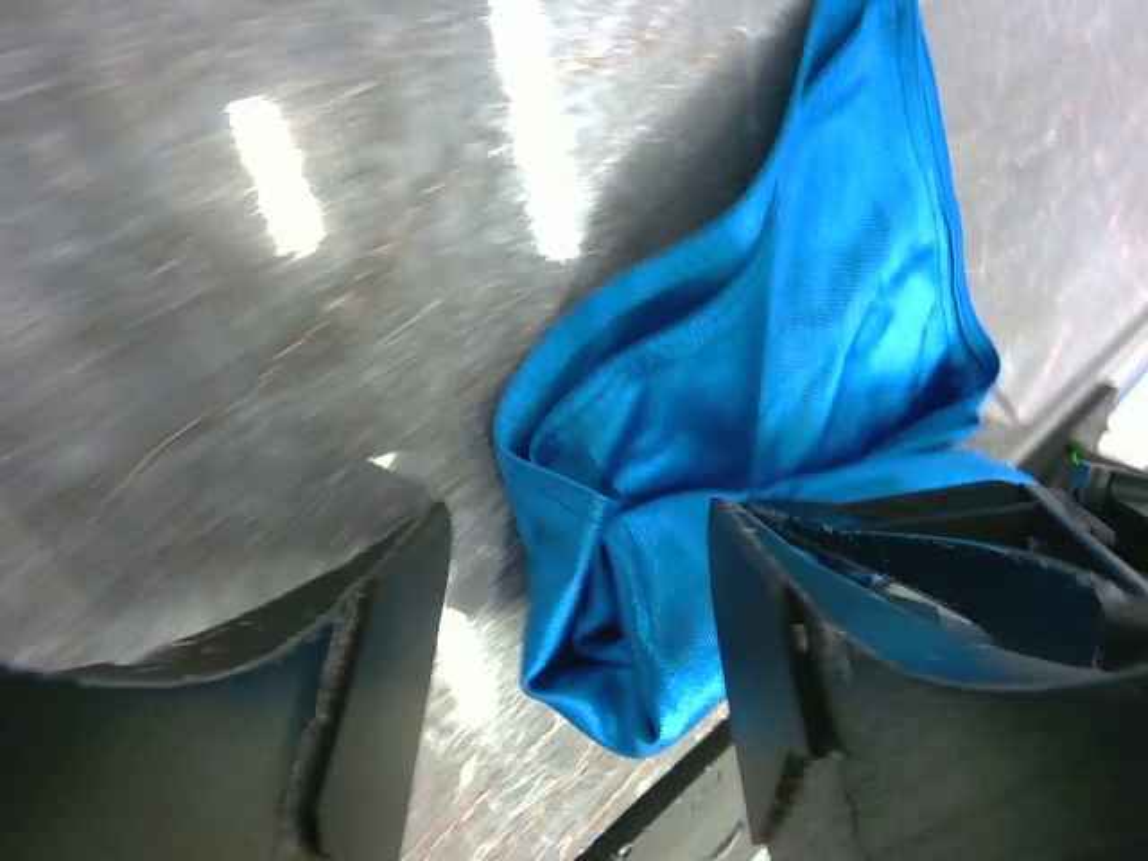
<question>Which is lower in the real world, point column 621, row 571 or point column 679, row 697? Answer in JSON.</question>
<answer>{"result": "point column 621, row 571"}</answer>
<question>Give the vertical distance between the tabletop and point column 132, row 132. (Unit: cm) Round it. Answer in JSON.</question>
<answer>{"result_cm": 0}</answer>
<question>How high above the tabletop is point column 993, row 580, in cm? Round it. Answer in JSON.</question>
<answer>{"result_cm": 8}</answer>
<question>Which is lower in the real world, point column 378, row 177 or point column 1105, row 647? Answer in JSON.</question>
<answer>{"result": "point column 378, row 177"}</answer>
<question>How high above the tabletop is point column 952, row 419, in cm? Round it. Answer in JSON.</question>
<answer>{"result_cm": 2}</answer>
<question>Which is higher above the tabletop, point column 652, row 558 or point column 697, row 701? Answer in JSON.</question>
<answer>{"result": "point column 697, row 701"}</answer>
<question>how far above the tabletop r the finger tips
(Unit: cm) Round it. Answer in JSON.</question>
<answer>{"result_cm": 2}</answer>
